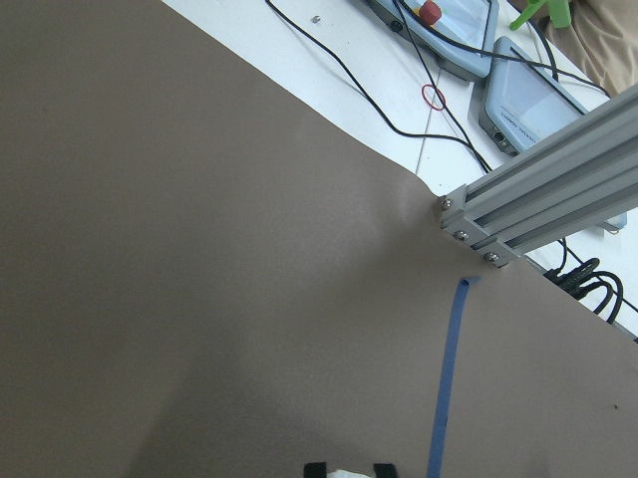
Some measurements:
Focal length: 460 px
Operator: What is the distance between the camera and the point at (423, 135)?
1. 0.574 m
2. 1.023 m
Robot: 1.
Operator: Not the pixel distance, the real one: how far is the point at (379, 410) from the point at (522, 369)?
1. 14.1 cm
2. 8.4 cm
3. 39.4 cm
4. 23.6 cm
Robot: 1.
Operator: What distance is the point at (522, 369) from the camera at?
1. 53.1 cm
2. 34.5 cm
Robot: 2.
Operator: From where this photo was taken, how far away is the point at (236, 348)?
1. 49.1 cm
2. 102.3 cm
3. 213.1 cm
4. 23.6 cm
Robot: 4.
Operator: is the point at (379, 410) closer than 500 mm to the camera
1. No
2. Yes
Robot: 2.
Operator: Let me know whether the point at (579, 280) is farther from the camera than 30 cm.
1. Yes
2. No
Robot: 1.
